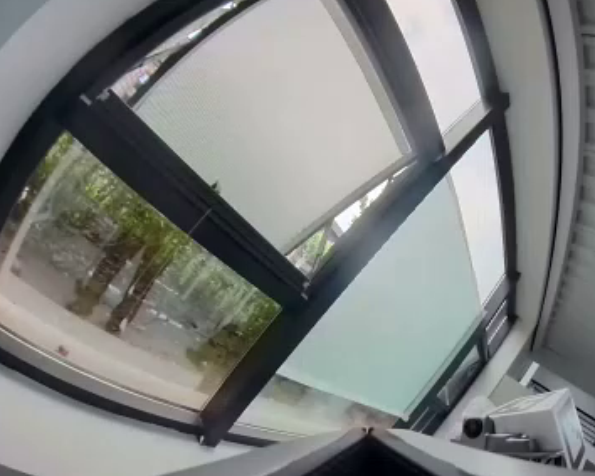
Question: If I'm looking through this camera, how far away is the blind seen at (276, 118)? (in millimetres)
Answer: 936

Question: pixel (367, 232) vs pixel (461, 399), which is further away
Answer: pixel (461, 399)

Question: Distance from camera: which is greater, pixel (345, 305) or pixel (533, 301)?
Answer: pixel (533, 301)

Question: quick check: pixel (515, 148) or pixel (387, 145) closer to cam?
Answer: pixel (387, 145)

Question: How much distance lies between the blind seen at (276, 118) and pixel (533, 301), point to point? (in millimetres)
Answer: 2882

